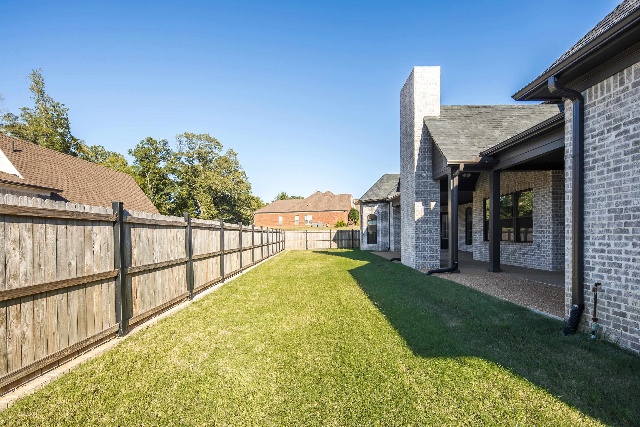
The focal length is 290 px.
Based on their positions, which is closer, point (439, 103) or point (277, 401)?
point (277, 401)

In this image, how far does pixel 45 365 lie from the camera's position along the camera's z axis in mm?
2873

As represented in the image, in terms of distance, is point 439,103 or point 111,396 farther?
point 439,103

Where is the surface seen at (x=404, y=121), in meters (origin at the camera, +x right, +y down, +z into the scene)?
(3.42, -3.75, 11.81)

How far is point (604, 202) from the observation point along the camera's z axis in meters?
3.75

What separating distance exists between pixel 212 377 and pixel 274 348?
36.0 inches

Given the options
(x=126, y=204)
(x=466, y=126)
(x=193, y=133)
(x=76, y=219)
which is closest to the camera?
(x=76, y=219)

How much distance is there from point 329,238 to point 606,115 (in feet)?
72.6

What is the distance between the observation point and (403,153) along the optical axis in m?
12.2

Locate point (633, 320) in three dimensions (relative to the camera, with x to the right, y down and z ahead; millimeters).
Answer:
(3610, 1234, 3350)

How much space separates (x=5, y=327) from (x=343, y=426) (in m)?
2.98

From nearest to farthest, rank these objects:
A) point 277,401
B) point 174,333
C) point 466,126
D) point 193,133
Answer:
point 277,401, point 174,333, point 466,126, point 193,133

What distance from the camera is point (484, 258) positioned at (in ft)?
40.9

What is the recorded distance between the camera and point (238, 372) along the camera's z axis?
318 cm

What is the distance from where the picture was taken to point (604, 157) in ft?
12.4

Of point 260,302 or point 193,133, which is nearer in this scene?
point 260,302

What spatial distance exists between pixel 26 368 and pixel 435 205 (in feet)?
34.6

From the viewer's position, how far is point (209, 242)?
288 inches

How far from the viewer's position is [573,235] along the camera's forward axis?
4148 mm

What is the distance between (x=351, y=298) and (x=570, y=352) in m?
3.85

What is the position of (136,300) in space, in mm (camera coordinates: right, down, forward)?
(-2768, 1320, 4395)

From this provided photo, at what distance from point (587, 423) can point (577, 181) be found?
10.5 feet

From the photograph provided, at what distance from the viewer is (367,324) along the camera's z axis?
4.69 metres
